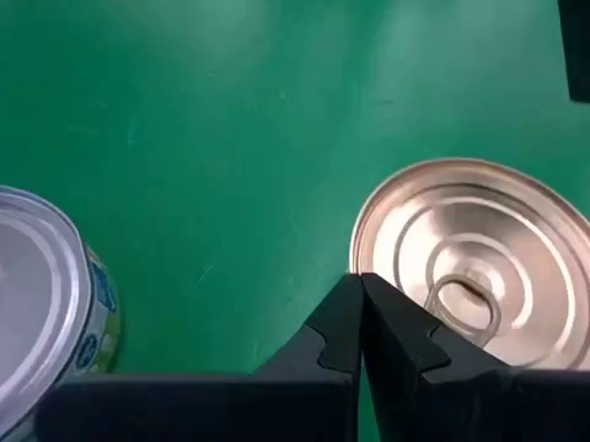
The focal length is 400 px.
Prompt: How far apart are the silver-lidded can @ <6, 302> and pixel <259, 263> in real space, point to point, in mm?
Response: Approximately 75 mm.

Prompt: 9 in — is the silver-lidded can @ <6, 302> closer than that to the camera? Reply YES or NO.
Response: YES

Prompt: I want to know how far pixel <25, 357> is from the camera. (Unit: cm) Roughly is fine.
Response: 11 cm from the camera.

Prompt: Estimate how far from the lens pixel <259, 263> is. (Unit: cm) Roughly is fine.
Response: Roughly 15 cm.

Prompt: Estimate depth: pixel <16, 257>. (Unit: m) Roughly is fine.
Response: 0.12 m or so.

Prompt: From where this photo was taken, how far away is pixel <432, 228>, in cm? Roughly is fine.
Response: It's about 14 cm away.

